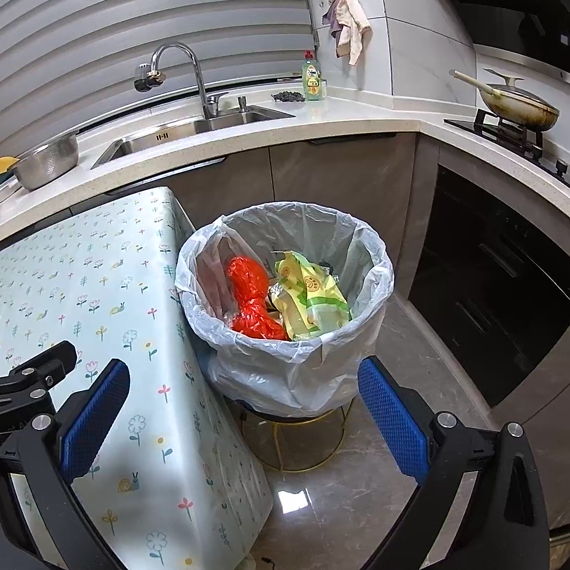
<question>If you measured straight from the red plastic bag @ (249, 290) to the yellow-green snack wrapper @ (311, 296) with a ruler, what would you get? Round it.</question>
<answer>About 0.11 m</answer>
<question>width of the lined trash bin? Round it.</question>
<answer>About 0.24 m</answer>
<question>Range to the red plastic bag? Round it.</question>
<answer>About 0.39 m</answer>
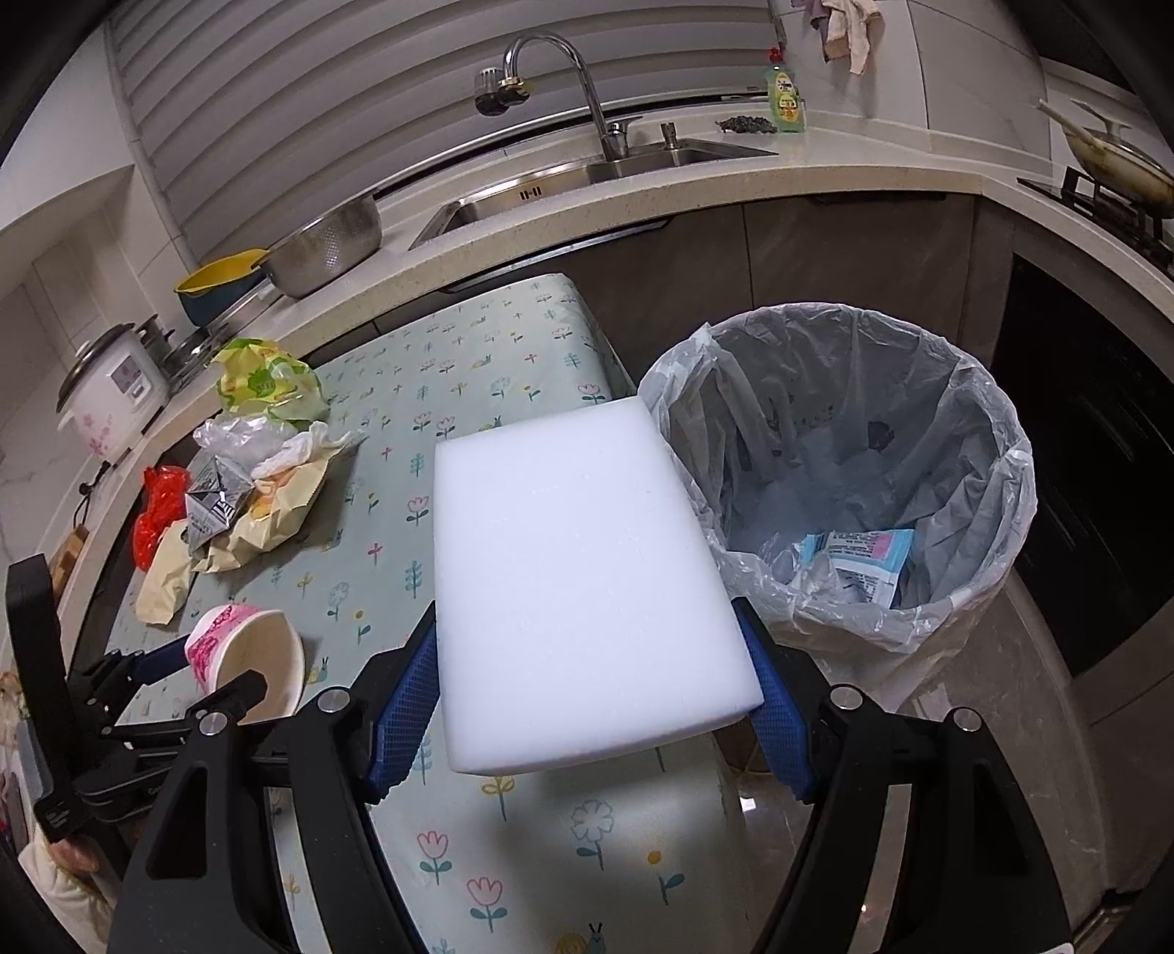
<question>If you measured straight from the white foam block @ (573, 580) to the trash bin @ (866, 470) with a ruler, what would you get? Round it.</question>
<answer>About 0.39 m</answer>
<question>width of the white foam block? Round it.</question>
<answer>About 0.07 m</answer>
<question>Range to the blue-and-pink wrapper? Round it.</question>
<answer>About 0.35 m</answer>
